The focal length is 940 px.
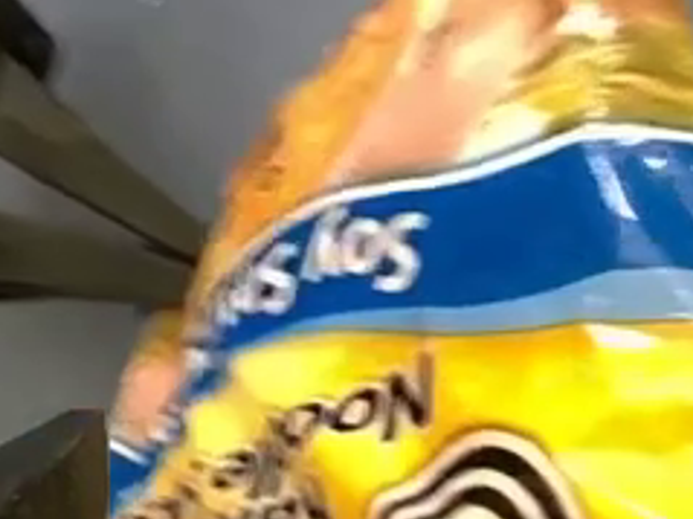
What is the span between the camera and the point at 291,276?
0.113 meters

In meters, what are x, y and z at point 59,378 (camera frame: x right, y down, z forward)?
(-0.067, 0.028, 0.221)

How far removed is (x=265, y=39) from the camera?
0.215 m

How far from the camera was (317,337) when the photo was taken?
10.6 cm

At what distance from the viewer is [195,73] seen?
227 mm

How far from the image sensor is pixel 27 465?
86 mm

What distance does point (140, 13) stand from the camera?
25.0cm

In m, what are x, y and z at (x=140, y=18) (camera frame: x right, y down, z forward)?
(-0.054, -0.062, 0.249)

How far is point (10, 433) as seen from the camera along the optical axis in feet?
0.741

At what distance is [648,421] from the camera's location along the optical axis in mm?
76

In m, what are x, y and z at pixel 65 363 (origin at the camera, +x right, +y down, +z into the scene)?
(-0.066, 0.025, 0.221)

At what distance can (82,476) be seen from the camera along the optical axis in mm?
95
